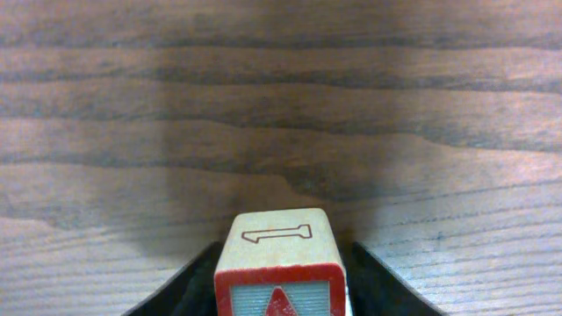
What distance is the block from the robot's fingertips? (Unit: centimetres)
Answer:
3 cm
